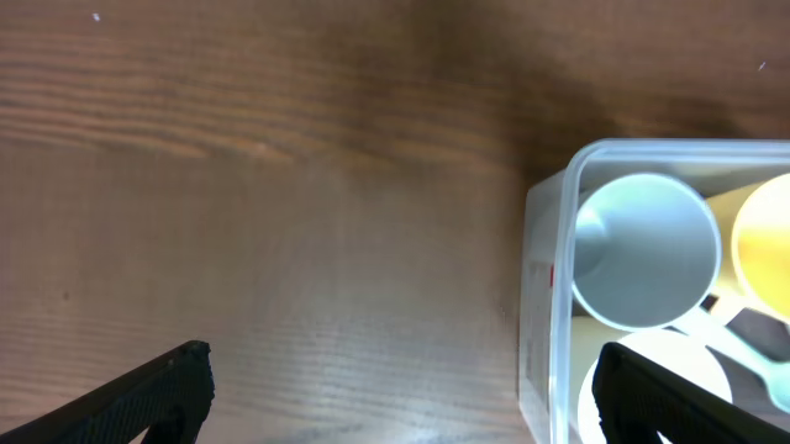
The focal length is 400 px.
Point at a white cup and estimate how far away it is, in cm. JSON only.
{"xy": [648, 239], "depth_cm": 22.6}
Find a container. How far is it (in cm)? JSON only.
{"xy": [717, 165], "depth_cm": 19.1}
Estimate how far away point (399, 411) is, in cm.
28.0
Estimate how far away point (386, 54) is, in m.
0.279
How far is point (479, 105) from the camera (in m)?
0.280
